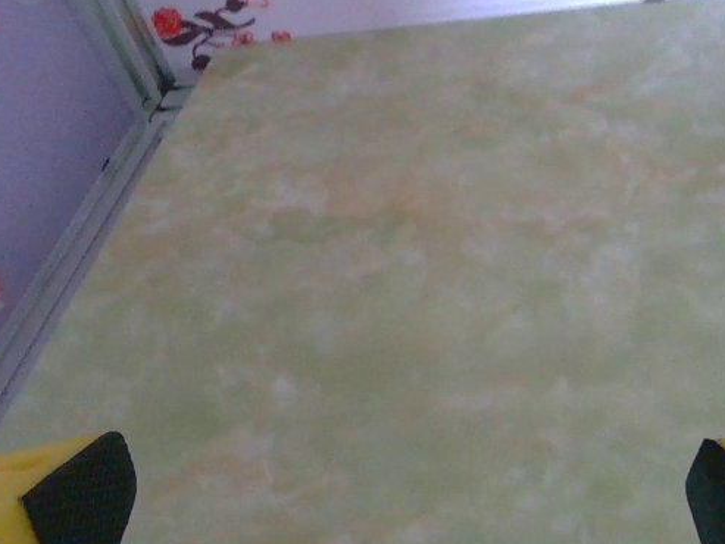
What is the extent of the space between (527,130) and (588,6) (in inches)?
6.05

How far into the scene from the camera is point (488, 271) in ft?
0.887

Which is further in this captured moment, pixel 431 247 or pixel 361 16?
pixel 361 16

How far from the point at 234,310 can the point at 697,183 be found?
24.0 cm

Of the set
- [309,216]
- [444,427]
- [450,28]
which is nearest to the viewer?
[444,427]

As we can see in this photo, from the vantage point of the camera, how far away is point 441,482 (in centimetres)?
21.2

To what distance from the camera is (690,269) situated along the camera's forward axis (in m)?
0.246

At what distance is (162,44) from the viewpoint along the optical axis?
1.600 feet

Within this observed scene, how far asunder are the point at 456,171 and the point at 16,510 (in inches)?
10.88

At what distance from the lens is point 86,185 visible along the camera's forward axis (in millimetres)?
441

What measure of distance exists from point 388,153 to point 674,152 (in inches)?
6.24

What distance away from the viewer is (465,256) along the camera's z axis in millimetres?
279

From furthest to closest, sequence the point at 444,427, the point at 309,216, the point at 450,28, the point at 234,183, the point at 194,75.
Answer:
the point at 194,75, the point at 450,28, the point at 234,183, the point at 309,216, the point at 444,427

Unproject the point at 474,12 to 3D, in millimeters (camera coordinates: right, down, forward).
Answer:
(85, -197, 425)

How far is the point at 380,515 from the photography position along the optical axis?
0.689 feet

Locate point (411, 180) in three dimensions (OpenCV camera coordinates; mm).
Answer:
(28, -52, 323)

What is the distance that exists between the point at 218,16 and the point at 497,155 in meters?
0.275

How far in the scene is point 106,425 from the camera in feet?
0.857

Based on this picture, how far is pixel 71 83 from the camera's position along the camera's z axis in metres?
0.430

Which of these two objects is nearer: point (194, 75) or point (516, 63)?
point (516, 63)

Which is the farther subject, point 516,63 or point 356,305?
point 516,63

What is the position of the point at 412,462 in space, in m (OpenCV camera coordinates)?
(0.019, 0.072, 0.220)

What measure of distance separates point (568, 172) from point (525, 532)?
18.6cm
